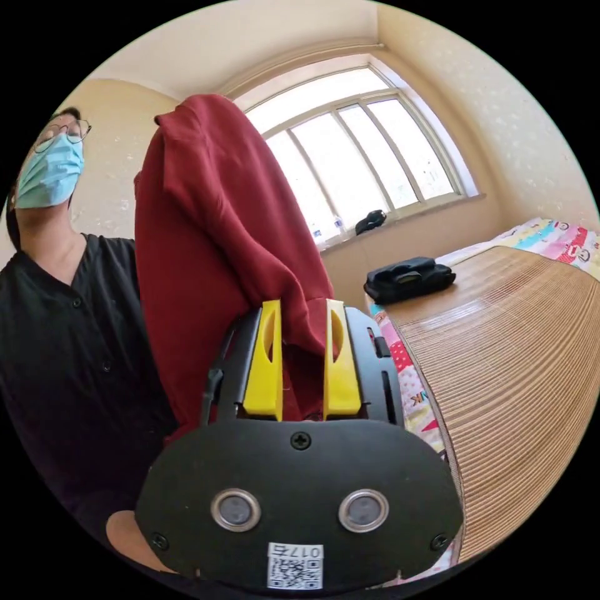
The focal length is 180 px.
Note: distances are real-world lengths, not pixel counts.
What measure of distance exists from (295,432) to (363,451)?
0.071 ft

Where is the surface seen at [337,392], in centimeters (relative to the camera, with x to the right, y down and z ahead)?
(1.5, 3.5, 6.5)

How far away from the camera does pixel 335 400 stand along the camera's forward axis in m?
0.062

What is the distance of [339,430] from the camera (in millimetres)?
46

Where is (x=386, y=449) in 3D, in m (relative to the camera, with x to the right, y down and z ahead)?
(0.026, 0.044, 0.040)

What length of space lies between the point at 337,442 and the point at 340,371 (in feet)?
0.104

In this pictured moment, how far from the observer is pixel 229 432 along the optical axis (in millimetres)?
45

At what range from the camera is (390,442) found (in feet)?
0.136

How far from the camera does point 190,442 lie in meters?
0.040

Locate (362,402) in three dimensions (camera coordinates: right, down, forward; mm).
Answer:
(24, 38, 61)

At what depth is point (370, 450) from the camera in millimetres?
40

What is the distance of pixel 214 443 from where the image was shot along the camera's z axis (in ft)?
0.136

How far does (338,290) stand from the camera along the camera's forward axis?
1548 millimetres

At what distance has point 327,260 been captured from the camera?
149.8cm
